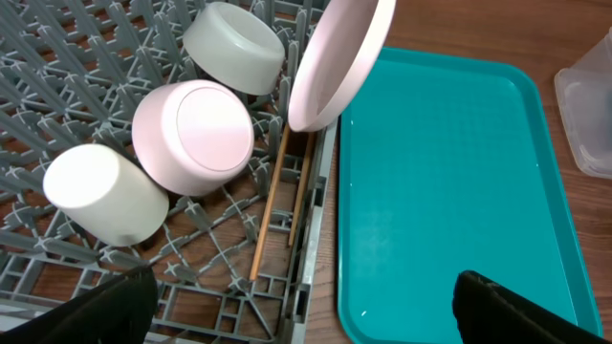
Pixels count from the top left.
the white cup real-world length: 4 inches
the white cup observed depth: 9 inches
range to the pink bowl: 11 inches
